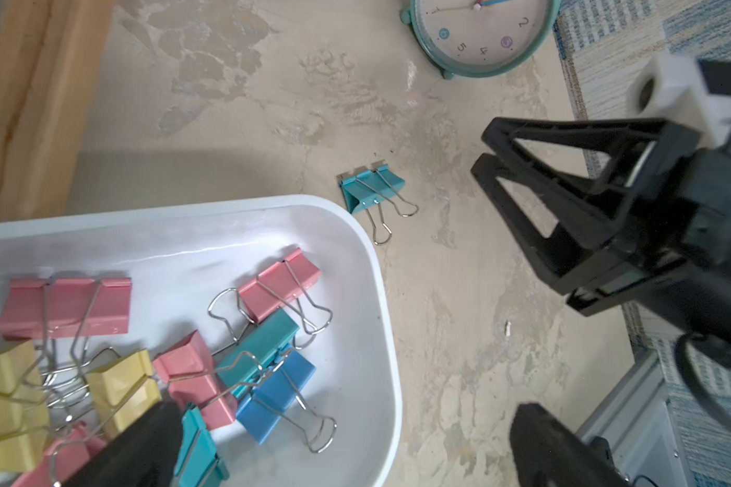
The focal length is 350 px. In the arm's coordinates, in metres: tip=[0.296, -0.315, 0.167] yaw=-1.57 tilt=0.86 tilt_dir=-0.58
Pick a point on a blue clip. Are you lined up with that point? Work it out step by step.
Blue clip: pixel (271, 337)
Going straight down, the gripper lands at: (230, 358)
Offset right in the picture ≈ 0.022 m
Offset up in the picture ≈ 0.010 m
Picture right, in the arm's axes = (cos(yaw), sin(yaw)) = (cos(-1.57), sin(-1.57)) = (0.001, -1.000)
Picture up, in the arm's axes = (-sin(yaw), cos(yaw)) = (1.000, 0.001)
Move = offset right × picture right + offset up × picture up = 0.022 × (0.001, -1.000) + 0.010 × (1.000, 0.001) = (0.010, -0.022) m
Target = tip + move = (0.296, -0.315) + (0.010, -0.022) = (0.306, -0.337) m
Length of the move = √(0.010² + (-0.022)²) = 0.024 m
Lined up (within 0.02 m)? 0.024 ≥ 0.02, so no
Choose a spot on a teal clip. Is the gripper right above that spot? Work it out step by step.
Teal clip: pixel (368, 185)
Going straight down, the gripper lands at: (230, 358)
Offset right in the picture ≈ 0.104 m
Offset up in the picture ≈ 0.117 m
Picture right, in the arm's axes = (cos(yaw), sin(yaw)) = (cos(-1.57), sin(-1.57)) = (0.001, -1.000)
Picture up, in the arm's axes = (-sin(yaw), cos(yaw)) = (1.000, 0.001)
Move = offset right × picture right + offset up × picture up = 0.104 × (0.001, -1.000) + 0.117 × (1.000, 0.001) = (0.117, -0.104) m
Target = tip + move = (0.296, -0.315) + (0.117, -0.104) = (0.413, -0.419) m
Length of the move = √(0.117² + (-0.104)²) = 0.157 m
Lined up (within 0.02 m)? 0.157 ≥ 0.02, so no
